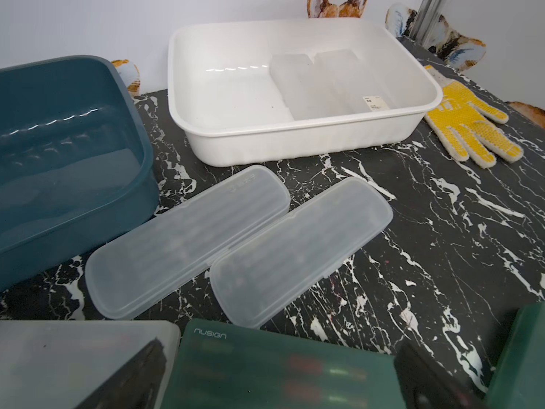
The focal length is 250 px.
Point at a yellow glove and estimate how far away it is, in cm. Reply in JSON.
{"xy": [468, 126], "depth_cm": 39.6}
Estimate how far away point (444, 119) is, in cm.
40.2
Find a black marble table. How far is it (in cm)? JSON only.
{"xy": [472, 235], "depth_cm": 29.8}
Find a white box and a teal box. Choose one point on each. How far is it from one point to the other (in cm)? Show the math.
White box: pixel (301, 141), depth ≈ 29.6 cm
Teal box: pixel (34, 244), depth ≈ 19.8 cm
Gap across the image ≈ 24.6 cm
Depth gap = 29.6 - 19.8 = 9.8 cm
Distance = √(gap across the image² + depth gap²) = √(24.6² + 9.8²) = 26.5 cm
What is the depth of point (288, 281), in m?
0.25
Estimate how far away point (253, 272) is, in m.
0.25
